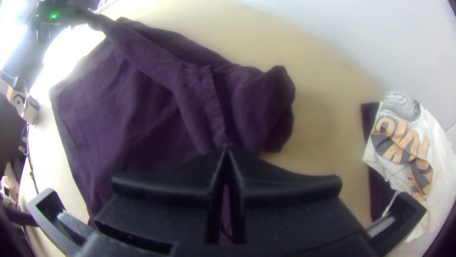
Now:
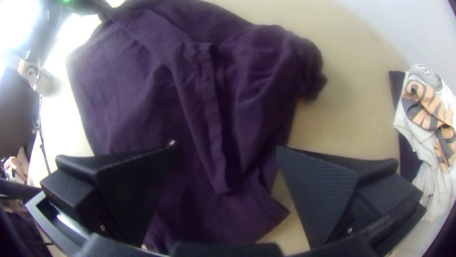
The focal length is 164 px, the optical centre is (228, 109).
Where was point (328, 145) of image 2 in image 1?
hidden
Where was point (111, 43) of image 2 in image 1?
[91, 82]
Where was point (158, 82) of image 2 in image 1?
[131, 134]
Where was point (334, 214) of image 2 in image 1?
on the gripper
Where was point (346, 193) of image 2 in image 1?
on the gripper
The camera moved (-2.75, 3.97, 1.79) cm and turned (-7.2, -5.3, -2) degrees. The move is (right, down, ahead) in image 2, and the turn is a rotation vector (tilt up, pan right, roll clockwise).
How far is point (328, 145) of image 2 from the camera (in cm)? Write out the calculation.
Same point in image 1: hidden, so can't triangulate
Depth by eye ~ 17.0 cm
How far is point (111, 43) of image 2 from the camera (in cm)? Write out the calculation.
Same point in image 1: (91, 82)
Lens distortion: too large to triangulate
Depth by eye ~ 26.7 cm
